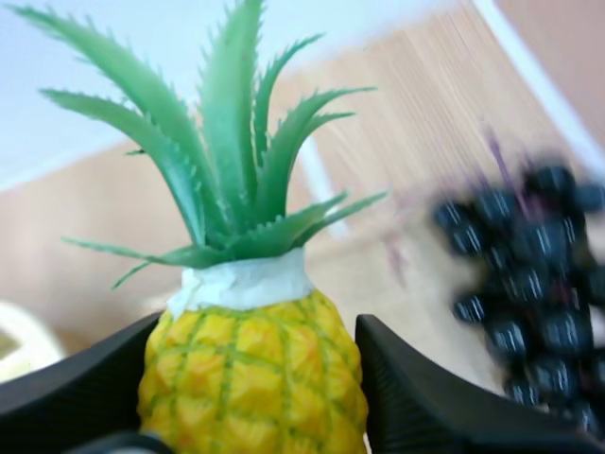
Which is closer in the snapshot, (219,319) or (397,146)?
(219,319)

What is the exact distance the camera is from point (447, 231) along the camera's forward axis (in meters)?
0.228

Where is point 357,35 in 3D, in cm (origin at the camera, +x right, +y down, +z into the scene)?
(4.6, -16.9, 31.4)

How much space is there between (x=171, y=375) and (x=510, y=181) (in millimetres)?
231

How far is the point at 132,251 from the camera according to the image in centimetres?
29.5

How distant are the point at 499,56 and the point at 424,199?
13.7 centimetres

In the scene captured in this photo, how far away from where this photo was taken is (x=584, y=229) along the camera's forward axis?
7.57 inches

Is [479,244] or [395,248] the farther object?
[395,248]

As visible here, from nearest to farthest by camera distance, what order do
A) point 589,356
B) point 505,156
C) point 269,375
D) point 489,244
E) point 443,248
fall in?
point 269,375 < point 589,356 < point 489,244 < point 443,248 < point 505,156

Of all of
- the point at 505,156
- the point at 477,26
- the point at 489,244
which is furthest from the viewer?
the point at 477,26

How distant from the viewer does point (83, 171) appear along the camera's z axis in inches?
13.06

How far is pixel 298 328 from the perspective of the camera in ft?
0.297

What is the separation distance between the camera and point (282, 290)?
0.314ft

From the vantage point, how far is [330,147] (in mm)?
291

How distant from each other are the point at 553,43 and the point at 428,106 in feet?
0.354

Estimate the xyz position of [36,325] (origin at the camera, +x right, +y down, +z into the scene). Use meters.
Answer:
(-0.157, 0.056, 0.212)

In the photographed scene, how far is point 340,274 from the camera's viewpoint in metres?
0.245

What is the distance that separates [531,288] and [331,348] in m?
0.140

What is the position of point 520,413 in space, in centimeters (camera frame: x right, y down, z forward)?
(3.6, 3.0, 6.0)

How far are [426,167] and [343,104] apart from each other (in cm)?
8.8

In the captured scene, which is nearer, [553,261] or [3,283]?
[553,261]

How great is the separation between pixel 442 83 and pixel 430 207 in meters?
0.108

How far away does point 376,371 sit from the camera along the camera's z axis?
3.77 inches
